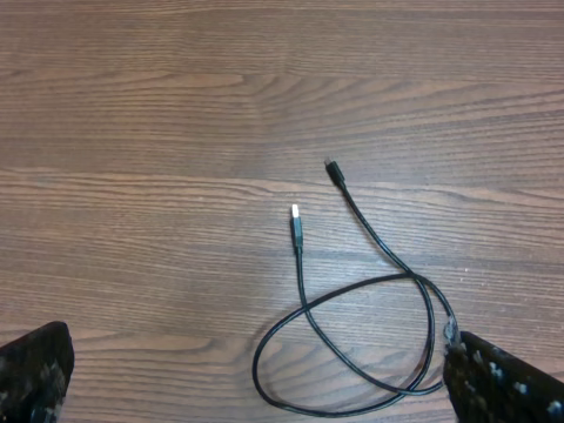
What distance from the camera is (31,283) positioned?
1.234 ft

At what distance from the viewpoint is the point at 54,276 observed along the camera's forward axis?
0.38m

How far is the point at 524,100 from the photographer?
420mm

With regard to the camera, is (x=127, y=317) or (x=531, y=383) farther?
(x=127, y=317)

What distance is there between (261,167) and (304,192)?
5.3cm

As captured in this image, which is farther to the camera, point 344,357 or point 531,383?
point 344,357

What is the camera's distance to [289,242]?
0.39 metres

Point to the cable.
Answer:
(301, 269)

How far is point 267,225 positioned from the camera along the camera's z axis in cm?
38.9

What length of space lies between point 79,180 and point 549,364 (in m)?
0.50

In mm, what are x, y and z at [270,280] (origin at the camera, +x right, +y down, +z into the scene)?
(-12, 68, 377)

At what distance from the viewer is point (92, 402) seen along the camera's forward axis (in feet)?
1.15

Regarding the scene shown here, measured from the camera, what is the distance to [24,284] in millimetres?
376

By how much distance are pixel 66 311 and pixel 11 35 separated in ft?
1.12

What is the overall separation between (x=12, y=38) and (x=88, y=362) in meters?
0.39

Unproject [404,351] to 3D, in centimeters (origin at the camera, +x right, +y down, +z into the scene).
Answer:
(11.5, 13.2, 36.2)

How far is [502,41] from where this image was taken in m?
0.44

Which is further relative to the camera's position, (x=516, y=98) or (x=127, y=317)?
(x=516, y=98)
